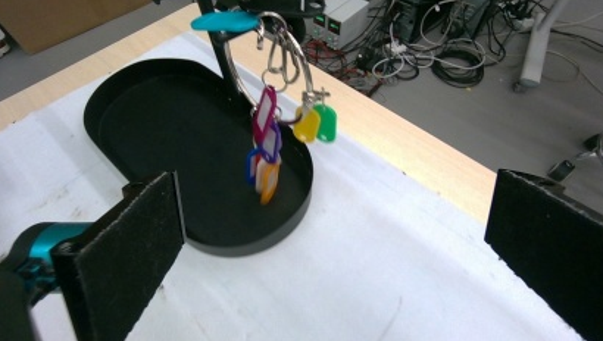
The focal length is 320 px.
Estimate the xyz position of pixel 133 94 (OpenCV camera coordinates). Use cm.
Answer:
(-21.8, -9.8, 40.9)

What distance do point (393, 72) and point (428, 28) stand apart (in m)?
0.35

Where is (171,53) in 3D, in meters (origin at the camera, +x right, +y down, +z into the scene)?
(-0.189, -0.170, 0.460)

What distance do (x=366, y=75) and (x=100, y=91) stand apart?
3.844 ft

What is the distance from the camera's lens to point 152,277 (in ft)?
0.25

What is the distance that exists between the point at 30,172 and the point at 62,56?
1497 mm

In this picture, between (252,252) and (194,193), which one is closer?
(252,252)

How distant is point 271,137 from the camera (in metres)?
0.25

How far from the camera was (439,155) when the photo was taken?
38.0cm

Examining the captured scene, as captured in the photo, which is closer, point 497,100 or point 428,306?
point 428,306

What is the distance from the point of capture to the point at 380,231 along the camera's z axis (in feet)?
1.01

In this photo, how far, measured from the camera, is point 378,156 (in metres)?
0.36

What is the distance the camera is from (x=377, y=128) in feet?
1.32

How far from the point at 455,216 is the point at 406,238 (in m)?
0.06

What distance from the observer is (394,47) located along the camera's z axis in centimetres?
142.1

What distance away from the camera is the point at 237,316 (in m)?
0.27

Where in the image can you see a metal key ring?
(278, 62)

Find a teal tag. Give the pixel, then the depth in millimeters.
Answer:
(222,19), 184 millimeters

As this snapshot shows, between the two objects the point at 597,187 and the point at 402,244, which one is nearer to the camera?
the point at 402,244
